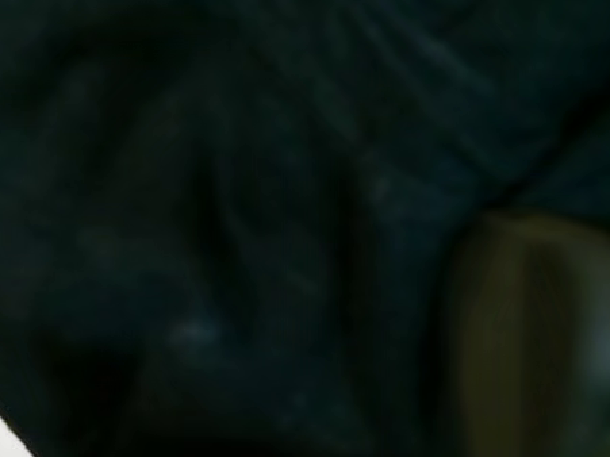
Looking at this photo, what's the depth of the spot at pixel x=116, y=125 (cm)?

Maybe 14.9 centimetres.

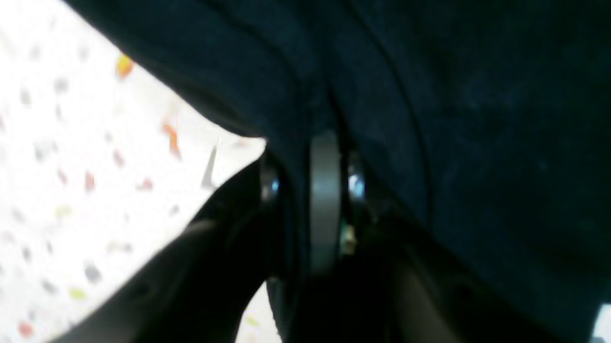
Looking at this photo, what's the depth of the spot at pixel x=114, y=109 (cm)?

Maybe 17.1 centimetres.

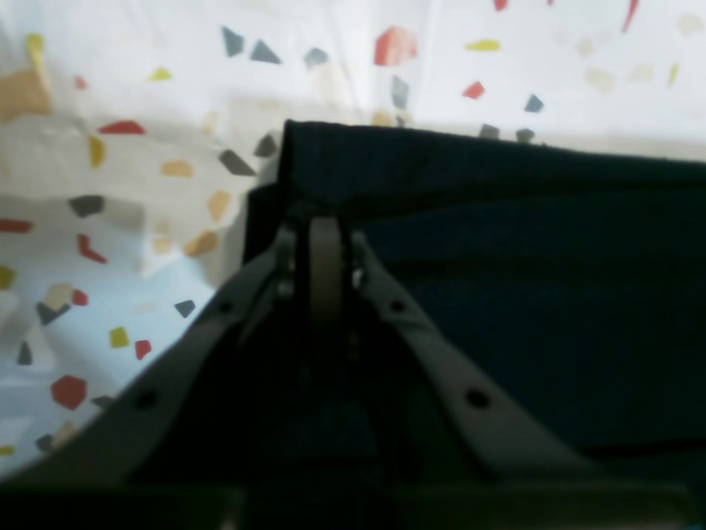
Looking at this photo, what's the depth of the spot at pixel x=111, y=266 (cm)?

Maybe 13.5 centimetres.

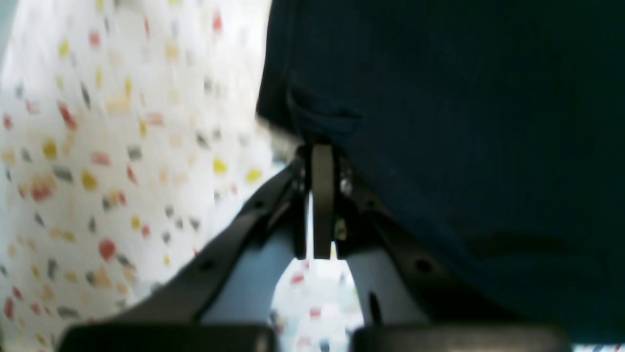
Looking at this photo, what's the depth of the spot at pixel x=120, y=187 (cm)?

Maybe 19.3 centimetres.

